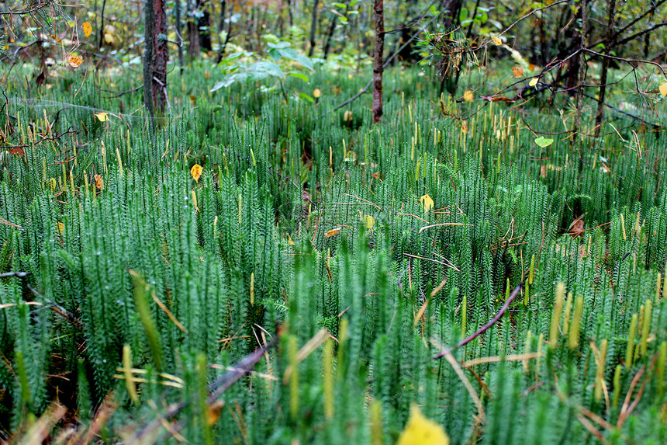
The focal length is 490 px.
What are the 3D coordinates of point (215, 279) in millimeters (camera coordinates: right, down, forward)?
(-276, 133, 1147)

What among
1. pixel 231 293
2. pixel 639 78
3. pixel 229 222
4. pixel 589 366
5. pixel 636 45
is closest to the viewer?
pixel 589 366

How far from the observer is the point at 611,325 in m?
1.20

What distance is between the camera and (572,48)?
602 cm

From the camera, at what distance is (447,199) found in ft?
6.84

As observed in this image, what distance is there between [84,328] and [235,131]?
1.63 m

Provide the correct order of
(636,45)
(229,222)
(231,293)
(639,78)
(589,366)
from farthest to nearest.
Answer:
1. (636,45)
2. (639,78)
3. (229,222)
4. (231,293)
5. (589,366)

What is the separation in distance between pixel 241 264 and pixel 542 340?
0.85 m

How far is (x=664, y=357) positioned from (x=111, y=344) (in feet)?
3.61

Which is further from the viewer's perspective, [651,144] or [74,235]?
[651,144]

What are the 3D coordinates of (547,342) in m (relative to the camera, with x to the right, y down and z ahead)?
(0.50, 0.28, 1.13)

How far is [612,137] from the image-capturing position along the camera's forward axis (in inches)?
140

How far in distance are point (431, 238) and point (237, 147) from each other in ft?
4.16

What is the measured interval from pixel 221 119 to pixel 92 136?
847 millimetres

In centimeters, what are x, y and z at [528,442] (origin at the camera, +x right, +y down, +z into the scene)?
(29, 32, 72)

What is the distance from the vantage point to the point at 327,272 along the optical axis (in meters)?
1.56

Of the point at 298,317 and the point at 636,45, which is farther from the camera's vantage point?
the point at 636,45

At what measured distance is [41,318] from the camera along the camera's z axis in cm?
111

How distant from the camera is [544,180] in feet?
9.04

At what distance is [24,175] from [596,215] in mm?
2619

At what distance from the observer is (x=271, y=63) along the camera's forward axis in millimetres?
4297

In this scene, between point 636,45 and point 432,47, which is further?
point 636,45

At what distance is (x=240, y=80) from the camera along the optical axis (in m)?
4.43
